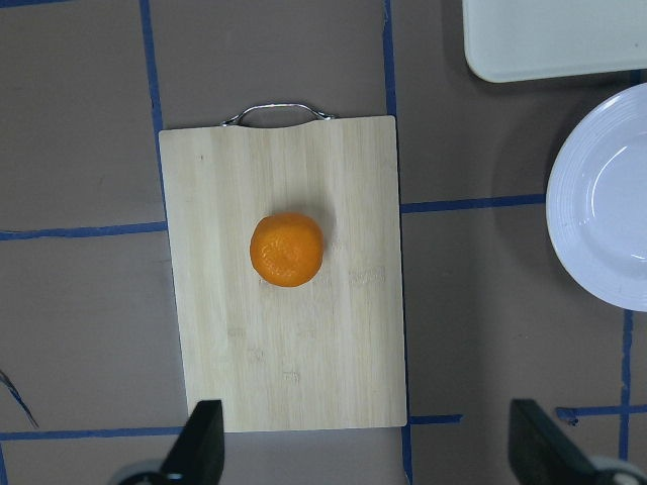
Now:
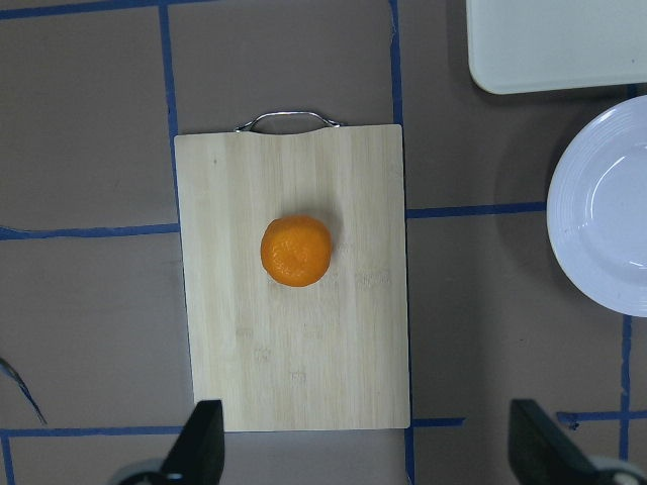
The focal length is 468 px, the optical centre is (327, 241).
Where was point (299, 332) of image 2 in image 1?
[293, 332]
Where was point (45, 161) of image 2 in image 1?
[26, 159]
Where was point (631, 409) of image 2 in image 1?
[631, 403]
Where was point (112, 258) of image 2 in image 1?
[99, 258]
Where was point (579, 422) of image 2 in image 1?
[579, 418]
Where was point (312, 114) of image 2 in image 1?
[302, 106]
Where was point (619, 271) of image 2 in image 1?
[620, 264]
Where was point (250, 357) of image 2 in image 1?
[242, 357]
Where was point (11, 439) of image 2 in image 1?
[3, 442]
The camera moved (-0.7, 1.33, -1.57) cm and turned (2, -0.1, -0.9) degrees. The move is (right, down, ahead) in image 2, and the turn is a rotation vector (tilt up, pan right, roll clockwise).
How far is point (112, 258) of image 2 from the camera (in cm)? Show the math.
Match in image 1: (99, 258)
Lens distortion: small
Corrected for the turn = (99, 258) rotated by (-2, 0.1, 0.9) degrees = (99, 271)
Shift in x = 99 - 112 = -13 px
Pixels from centre = 99 - 327 = -228 px
Depth = (focal length * move right - pixels from centre * move ahead) / shift = (468 * (-0.7) - (-228) * (-1.57)) / (-13) = (-327.6 - 357.96) / (-13) = -685.56 / (-13) = 52.7 cm
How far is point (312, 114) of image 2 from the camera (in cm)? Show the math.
Match in image 1: (302, 106)
Lens distortion: small
Corrected for the turn = (302, 106) rotated by (-2, 0.1, 0.9) degrees = (305, 123)
Shift in y = 123 - 114 = 9 px, too small to triangulate
Depth ~ 48.9 cm
